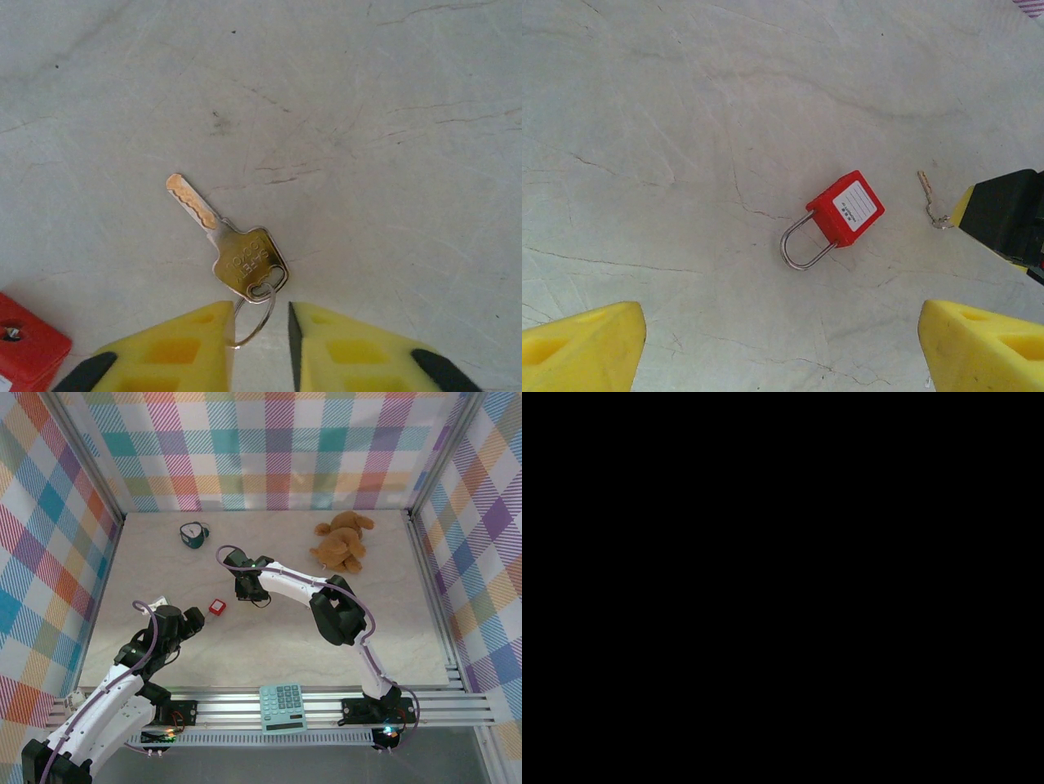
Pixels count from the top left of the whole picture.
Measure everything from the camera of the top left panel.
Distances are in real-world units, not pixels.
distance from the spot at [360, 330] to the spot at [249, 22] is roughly 0.092 m
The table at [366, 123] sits 0.098 m from the camera.
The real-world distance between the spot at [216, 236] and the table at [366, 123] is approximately 0.061 m.
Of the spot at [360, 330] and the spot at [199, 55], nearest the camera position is the spot at [360, 330].
